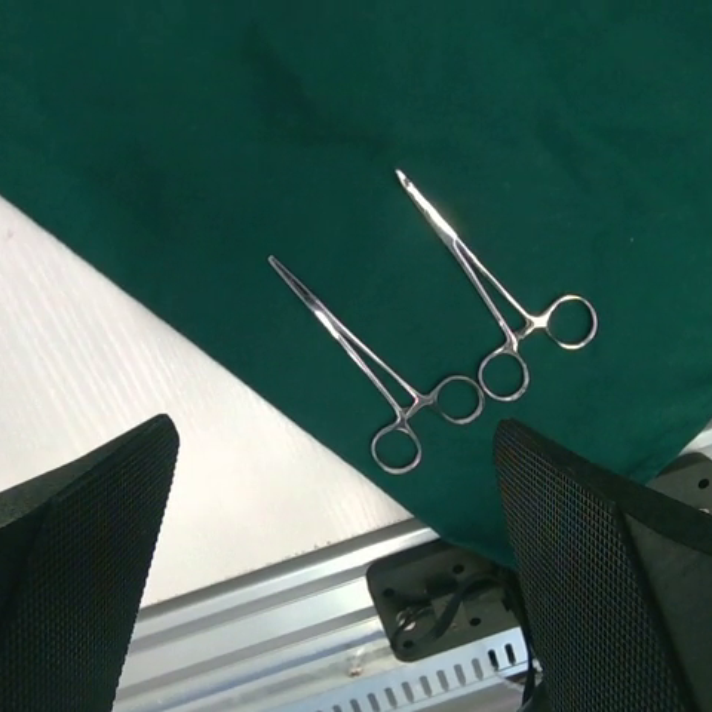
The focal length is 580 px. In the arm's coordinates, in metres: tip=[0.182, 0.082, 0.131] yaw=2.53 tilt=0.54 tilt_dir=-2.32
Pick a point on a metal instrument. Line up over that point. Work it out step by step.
Metal instrument: pixel (353, 347)
Where the gripper would land: (315, 319)
Gap right in the image ≈ 0.018 m
Gap up in the image ≈ -0.014 m
Image right, in the arm's axes = (cos(yaw), sin(yaw)) = (cos(2.53), sin(2.53)) = (-0.819, 0.574)
Image up, in the arm's axes = (-sin(yaw), cos(yaw)) = (-0.574, -0.819)
Move = gap right × image right + gap up × image up = 0.018 × (-0.819, 0.574) + (-0.014) × (-0.574, -0.819) = (-0.007, 0.022) m
New position = tip + move = (0.182, 0.082) + (-0.007, 0.022) = (0.175, 0.104) m
Length of the move = √((-0.007)² + 0.022²) = 0.023 m
Lined up to begin with (within 0.02 m)? 0.023 ≥ 0.02, so no
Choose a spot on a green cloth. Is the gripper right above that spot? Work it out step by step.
Green cloth: pixel (611, 147)
Where the gripper would land: (315, 319)
Gap right in the image ≈ 0.131 m
Gap up in the image ≈ 0.076 m
Image right, in the arm's axes = (cos(yaw), sin(yaw)) = (cos(2.53), sin(2.53)) = (-0.819, 0.574)
Image up, in the arm's axes = (-sin(yaw), cos(yaw)) = (-0.574, -0.819)
Move = gap right × image right + gap up × image up = 0.131 × (-0.819, 0.574) + 0.076 × (-0.574, -0.819) = (-0.151, 0.013) m
New position = tip + move = (0.182, 0.082) + (-0.151, 0.013) = (0.031, 0.095) m
Length of the move = √((-0.151)² + 0.013²) = 0.152 m
Lined up (within 0.02 m)? 0.152 ≥ 0.02, so no
